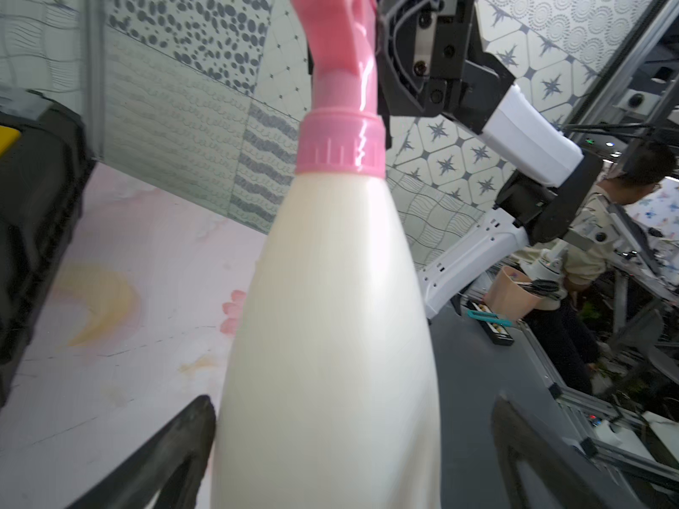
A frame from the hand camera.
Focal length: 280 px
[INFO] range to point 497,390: 0.62 metres
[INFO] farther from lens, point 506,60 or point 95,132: point 95,132
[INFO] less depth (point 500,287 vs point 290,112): point 290,112
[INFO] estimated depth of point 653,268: 0.52 metres
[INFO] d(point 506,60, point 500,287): 0.56 metres
